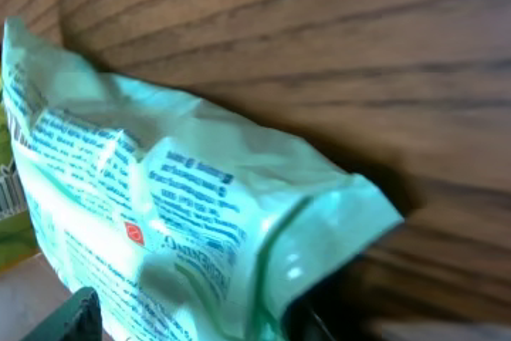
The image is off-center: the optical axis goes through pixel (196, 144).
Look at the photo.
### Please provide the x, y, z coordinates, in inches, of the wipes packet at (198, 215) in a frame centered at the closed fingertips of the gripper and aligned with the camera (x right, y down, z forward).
(0.0, -0.8, -0.2)

